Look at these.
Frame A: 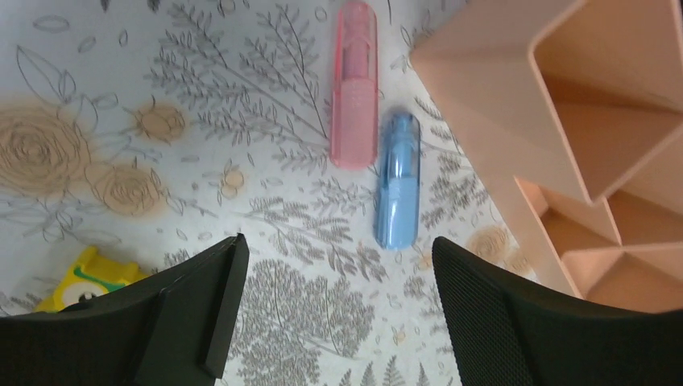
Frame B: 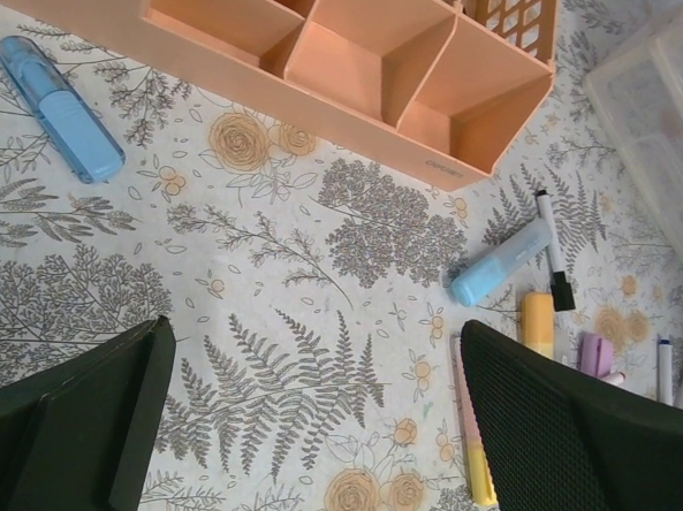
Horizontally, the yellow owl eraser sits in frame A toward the left.
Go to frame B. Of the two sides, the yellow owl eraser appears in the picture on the right.
